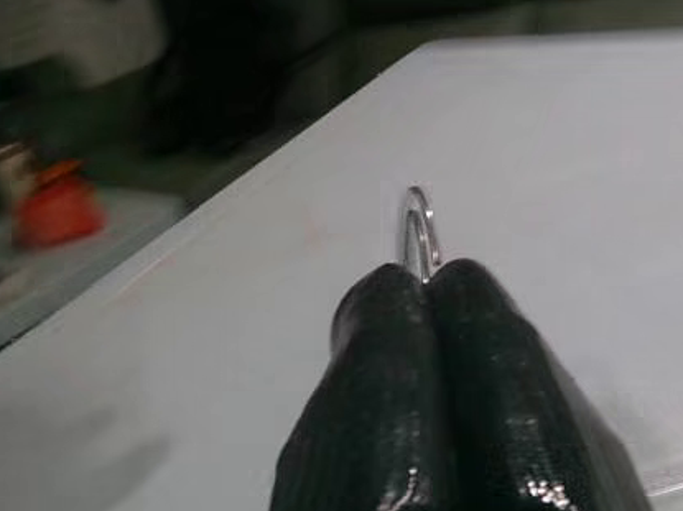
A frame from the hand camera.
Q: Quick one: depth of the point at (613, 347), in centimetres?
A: 25.3cm.
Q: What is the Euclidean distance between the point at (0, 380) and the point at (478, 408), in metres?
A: 0.327m.
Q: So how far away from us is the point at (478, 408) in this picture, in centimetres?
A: 6.4cm.
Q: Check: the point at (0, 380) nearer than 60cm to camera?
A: Yes.
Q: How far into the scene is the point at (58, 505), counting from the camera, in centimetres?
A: 25.0cm.
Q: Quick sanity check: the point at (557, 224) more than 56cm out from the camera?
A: No.
